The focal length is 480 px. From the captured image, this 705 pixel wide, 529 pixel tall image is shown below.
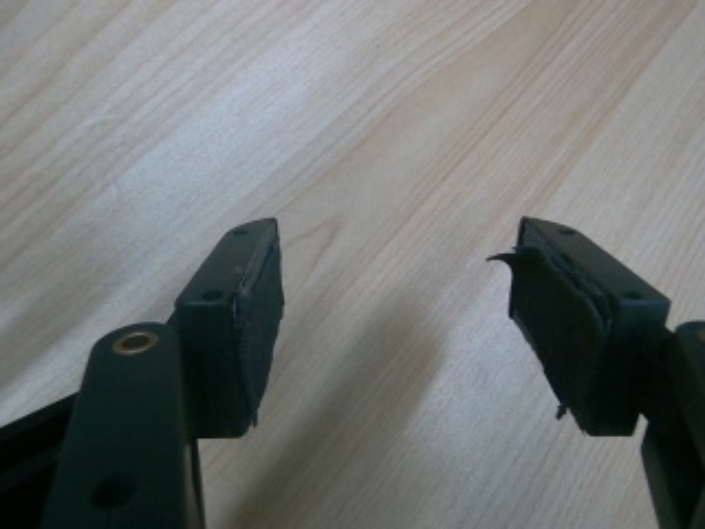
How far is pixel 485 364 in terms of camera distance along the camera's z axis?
0.402 feet

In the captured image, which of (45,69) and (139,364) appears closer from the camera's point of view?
(139,364)

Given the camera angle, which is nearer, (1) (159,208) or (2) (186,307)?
(2) (186,307)

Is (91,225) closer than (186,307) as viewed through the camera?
No

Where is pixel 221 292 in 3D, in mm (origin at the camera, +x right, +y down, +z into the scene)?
(-21, 4, 76)

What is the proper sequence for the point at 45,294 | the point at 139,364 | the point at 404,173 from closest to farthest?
the point at 139,364
the point at 45,294
the point at 404,173

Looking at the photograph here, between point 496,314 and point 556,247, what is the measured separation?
0.041 metres

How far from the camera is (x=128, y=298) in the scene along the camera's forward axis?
0.113 metres

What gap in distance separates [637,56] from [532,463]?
14.6cm

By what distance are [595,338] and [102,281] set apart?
0.105m

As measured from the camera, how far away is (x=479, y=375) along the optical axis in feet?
0.398

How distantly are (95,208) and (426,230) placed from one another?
0.278 feet

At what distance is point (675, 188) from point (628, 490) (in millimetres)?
95

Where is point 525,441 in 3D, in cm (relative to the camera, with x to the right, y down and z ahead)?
(4.3, 4.4, 11.8)

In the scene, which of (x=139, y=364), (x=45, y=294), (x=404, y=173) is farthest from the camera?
(x=404, y=173)

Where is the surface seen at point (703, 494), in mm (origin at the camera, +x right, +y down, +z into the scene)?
(42, 27, 55)

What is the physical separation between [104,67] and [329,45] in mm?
64

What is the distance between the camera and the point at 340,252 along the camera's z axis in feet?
0.411

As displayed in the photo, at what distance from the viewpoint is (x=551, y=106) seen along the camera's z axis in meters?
0.153

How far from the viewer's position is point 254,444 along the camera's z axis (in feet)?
0.354

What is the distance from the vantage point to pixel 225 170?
0.417ft

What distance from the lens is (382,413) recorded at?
4.50 inches

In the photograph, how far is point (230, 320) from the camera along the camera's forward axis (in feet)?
0.241
